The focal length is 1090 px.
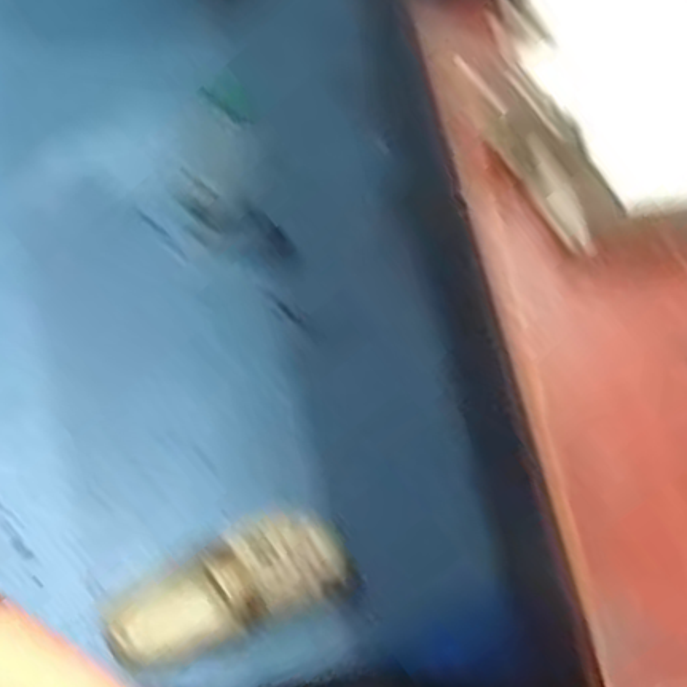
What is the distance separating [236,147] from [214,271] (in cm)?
14.4

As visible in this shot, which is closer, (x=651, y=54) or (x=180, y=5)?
(x=651, y=54)

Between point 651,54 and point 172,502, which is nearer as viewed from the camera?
point 651,54

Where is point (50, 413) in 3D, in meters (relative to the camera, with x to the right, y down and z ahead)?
(-0.359, 0.087, 1.320)

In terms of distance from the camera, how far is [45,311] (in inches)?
52.00

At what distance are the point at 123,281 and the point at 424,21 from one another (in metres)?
0.92

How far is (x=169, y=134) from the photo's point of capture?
1312 mm

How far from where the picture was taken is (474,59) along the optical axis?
0.45 meters

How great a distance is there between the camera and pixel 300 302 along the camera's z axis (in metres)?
1.33

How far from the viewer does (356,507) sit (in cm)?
134.2

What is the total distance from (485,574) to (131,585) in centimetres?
44.7

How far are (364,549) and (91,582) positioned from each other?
0.38 metres

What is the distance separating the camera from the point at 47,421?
1.32 metres

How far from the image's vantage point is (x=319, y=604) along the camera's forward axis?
1.04 m

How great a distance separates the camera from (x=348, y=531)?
4.376 ft

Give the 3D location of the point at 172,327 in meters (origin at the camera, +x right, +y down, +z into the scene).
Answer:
(-0.208, -0.016, 1.333)

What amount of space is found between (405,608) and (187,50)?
2.305 ft

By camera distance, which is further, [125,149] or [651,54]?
[125,149]

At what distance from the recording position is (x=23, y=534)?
108.7 centimetres

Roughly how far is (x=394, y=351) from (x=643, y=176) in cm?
93.0

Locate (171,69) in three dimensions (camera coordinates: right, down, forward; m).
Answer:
(-0.201, -0.309, 1.312)
